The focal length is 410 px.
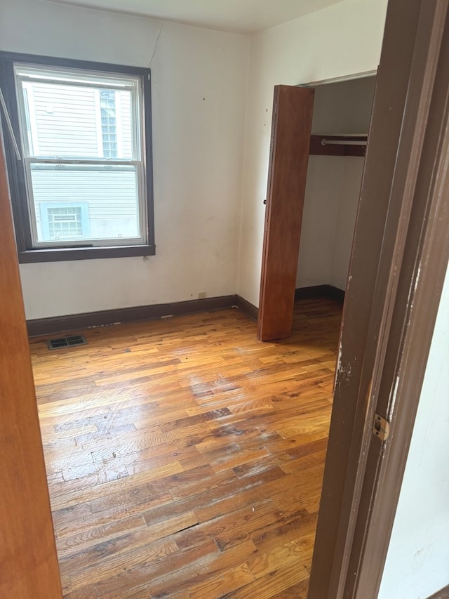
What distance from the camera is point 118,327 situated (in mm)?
3707

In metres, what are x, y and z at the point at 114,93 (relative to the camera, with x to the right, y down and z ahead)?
(-0.87, -1.64, 3.26)

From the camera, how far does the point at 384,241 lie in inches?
30.4

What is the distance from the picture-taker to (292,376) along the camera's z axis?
9.76 feet

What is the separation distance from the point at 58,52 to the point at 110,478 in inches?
114

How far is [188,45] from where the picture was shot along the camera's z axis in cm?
334

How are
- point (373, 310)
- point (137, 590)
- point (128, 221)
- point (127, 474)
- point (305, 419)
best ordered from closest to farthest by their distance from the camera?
point (373, 310) < point (137, 590) < point (127, 474) < point (305, 419) < point (128, 221)

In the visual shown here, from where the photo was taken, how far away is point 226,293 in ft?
13.8

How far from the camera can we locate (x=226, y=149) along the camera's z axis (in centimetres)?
376

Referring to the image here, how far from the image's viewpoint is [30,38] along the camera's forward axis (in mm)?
2854

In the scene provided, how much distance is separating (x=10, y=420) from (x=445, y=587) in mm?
1418

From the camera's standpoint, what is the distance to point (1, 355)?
68 cm

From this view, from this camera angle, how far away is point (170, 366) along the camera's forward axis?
3064 millimetres

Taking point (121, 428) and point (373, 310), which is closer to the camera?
point (373, 310)

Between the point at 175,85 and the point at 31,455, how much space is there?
11.0ft

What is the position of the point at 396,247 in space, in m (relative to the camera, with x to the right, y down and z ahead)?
(0.31, -0.10, 0.75)

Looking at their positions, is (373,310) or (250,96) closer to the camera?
(373,310)

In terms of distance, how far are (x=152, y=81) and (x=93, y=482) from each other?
116 inches

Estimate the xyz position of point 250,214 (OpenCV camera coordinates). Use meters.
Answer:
(0.25, -0.79, 3.85)

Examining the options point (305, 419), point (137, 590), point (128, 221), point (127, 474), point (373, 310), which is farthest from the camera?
point (128, 221)

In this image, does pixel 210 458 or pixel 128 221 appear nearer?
pixel 210 458

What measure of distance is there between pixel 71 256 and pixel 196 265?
3.73ft

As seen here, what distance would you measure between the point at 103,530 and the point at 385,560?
1160 mm
